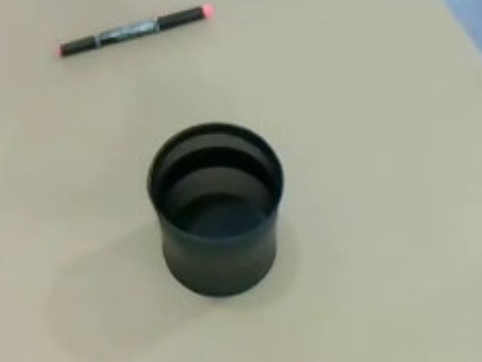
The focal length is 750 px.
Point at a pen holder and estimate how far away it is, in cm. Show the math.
Position in the image: (216, 174)
Opposite edges: (215, 125), (215, 294)
Apparent span = 294 - 125 = 169 px
Real span ≈ 11.6 cm
Depth = focal length · real span / apparent span = 750 · 11.6 / 169 = 51.5 cm
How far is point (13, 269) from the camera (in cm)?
51.6
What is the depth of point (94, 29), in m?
0.627
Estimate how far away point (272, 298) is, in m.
0.523
